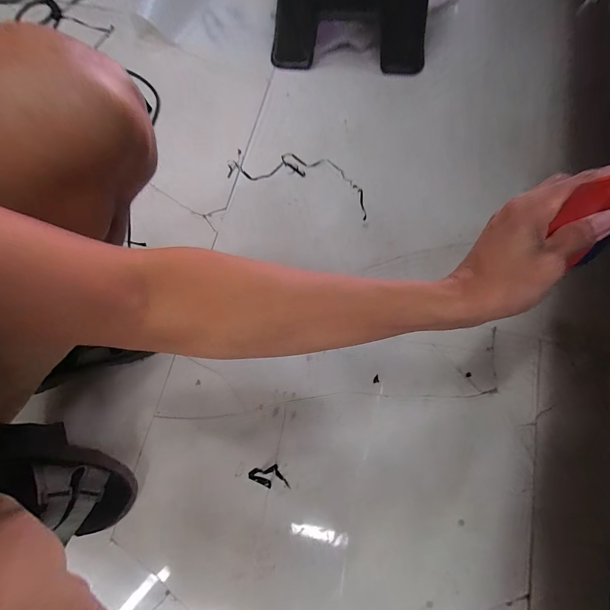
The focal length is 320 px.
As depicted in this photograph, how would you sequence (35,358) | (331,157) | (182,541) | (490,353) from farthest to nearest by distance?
(331,157) → (490,353) → (182,541) → (35,358)

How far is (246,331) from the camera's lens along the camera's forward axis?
0.22 m

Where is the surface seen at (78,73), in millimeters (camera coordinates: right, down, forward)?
(-130, -133, 183)

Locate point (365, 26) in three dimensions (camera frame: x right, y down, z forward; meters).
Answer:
(0.128, -0.591, 0.676)

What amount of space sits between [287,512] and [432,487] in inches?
8.75

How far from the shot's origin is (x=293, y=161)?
65.1 centimetres

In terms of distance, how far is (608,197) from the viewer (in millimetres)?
201

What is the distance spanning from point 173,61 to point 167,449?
813 millimetres

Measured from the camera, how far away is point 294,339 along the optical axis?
22.7cm

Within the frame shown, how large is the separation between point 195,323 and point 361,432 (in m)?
0.40

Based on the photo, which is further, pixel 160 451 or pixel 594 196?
pixel 160 451

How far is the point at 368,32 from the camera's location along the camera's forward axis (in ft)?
2.27

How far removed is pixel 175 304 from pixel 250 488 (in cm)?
40.1

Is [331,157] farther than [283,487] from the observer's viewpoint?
Yes

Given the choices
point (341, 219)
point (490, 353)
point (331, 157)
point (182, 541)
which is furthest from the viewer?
point (331, 157)

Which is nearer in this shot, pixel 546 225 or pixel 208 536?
pixel 546 225

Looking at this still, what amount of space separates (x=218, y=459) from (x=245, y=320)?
1.272 feet

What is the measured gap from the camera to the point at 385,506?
48.1cm

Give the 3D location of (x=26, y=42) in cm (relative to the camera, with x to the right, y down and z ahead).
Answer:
(-15.2, -14.4, 17.4)

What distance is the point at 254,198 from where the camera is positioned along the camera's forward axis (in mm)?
641

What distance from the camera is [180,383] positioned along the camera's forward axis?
541mm

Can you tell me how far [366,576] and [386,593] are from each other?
32 millimetres

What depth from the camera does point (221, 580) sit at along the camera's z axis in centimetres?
46.2
